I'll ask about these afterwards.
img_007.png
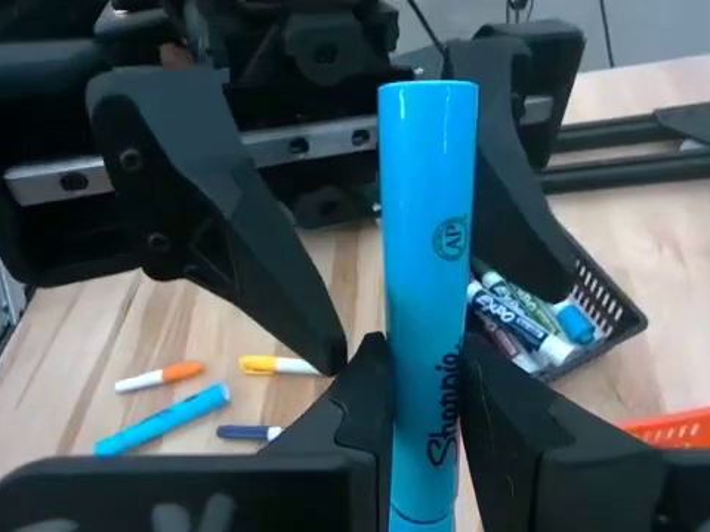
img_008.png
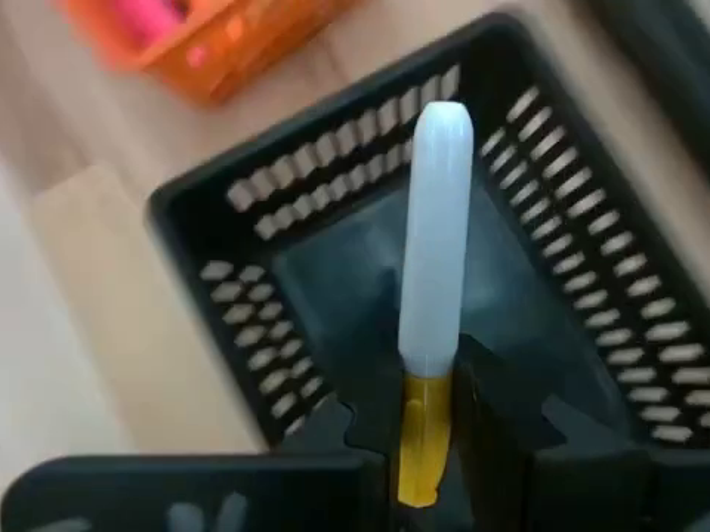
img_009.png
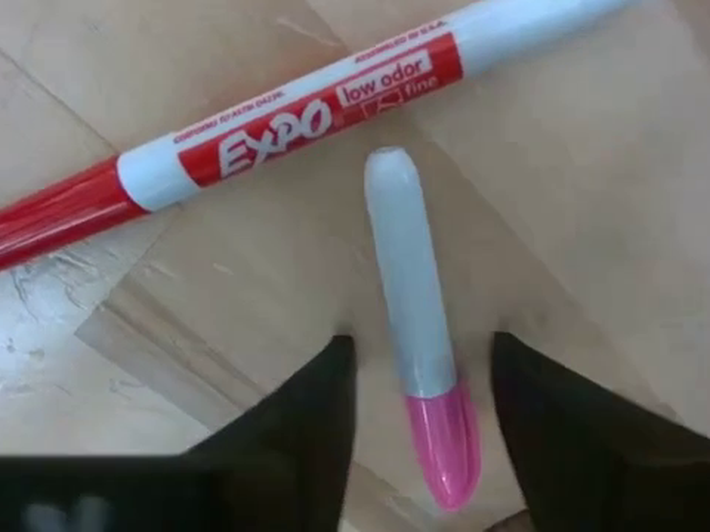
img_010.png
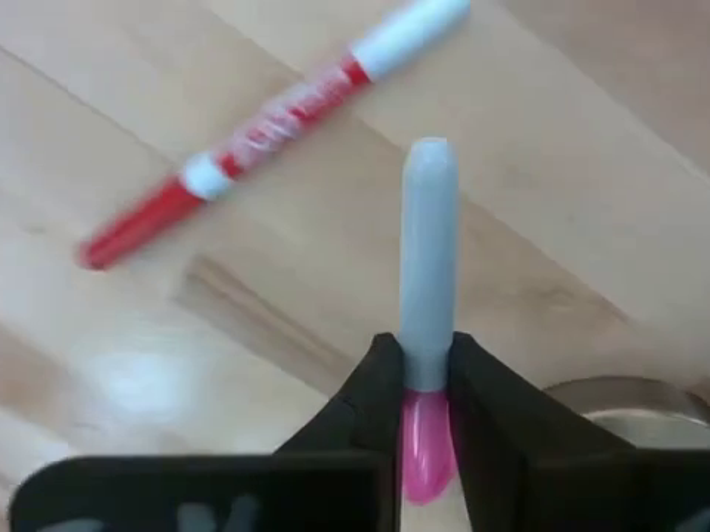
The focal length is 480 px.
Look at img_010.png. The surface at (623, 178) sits 5.0 in from the camera.
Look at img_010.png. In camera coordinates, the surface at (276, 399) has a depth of 6.9 in.
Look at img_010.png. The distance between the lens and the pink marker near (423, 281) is 3.7 in.
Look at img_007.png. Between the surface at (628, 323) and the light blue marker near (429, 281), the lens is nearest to the light blue marker near (429, 281).
